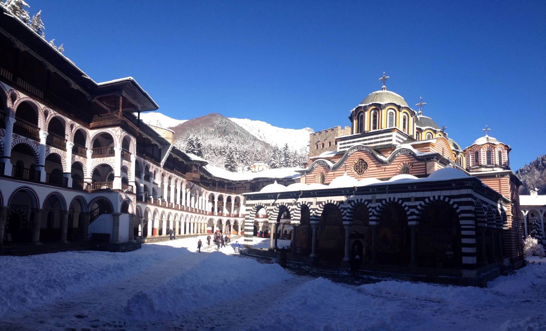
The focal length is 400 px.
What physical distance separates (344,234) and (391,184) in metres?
8.09

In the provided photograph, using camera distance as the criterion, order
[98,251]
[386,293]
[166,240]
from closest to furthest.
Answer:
1. [386,293]
2. [98,251]
3. [166,240]

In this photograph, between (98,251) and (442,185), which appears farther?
(98,251)

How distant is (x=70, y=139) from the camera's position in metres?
25.9

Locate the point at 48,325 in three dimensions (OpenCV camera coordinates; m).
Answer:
(-5.02, 3.57, 8.93)

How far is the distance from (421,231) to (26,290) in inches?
822

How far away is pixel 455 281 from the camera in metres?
18.3

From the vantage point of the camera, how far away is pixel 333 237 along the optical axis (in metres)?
29.0

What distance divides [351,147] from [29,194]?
816 inches

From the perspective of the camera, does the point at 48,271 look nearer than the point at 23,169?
Yes

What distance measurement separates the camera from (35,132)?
23.7 metres

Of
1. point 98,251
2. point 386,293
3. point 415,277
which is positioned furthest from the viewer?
point 98,251

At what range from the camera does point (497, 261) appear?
26422mm

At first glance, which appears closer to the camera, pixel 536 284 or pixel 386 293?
pixel 386 293

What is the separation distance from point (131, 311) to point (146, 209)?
29.3 m

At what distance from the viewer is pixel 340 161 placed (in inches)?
1168

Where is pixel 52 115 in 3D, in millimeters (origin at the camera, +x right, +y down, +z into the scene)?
(-13375, -3043, 24156)

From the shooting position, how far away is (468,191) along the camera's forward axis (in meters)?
19.1

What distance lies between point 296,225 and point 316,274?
5.67 metres

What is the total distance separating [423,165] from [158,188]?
26486 millimetres

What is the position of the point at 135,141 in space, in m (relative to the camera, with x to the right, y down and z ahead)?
(-10.65, -1.89, 30.86)

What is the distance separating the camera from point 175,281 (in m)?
13.9

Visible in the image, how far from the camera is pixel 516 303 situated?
15.1 meters
